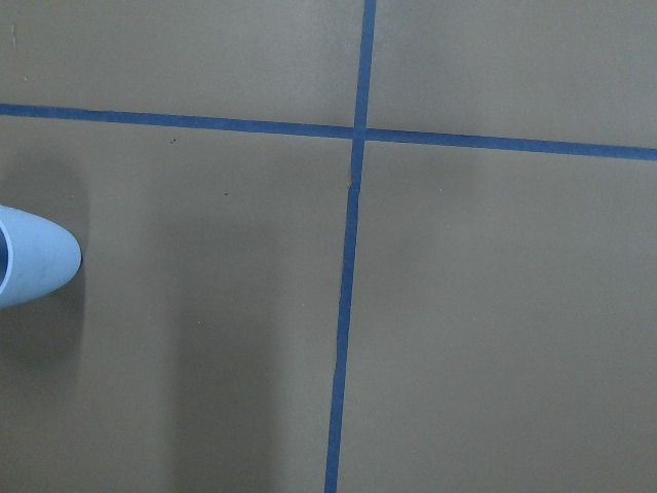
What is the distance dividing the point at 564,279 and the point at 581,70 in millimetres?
179

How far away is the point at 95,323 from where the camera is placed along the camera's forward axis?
409 mm

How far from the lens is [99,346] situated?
0.409 meters

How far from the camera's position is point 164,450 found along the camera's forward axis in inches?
15.96

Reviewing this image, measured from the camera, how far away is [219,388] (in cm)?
40.6

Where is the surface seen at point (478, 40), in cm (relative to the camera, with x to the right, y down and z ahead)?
(12.8, -17.5, 40.6)

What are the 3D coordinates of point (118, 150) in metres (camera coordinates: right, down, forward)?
(-0.183, -0.082, 0.412)

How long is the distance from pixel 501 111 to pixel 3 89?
43.4 cm

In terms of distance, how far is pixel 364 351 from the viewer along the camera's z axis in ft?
1.323

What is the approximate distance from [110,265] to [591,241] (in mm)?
411

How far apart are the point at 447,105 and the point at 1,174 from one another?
0.392m

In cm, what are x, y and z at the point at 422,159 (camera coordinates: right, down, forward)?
(7.9, -7.3, 40.5)

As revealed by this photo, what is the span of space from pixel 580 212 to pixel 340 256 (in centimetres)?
20.6

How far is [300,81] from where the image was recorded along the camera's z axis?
0.409 m

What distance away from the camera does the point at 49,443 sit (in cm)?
40.8

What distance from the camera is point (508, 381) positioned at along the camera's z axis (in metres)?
0.399

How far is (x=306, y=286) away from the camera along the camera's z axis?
40.6 cm

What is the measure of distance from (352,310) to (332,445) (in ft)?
0.377
